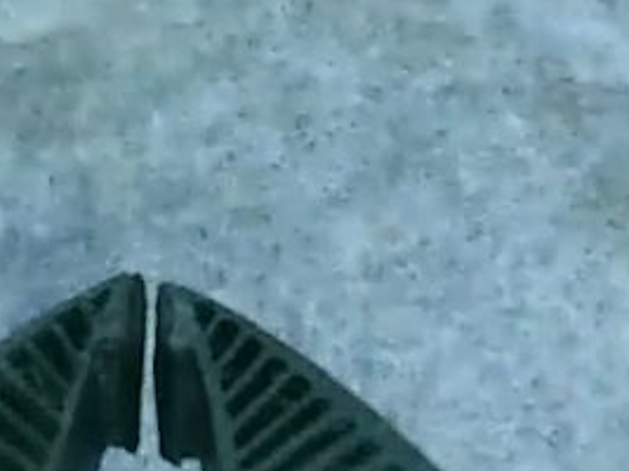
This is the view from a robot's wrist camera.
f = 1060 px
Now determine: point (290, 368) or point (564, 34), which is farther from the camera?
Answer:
point (564, 34)
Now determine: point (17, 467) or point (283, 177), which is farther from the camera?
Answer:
point (283, 177)
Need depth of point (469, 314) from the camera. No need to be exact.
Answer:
0.15 m
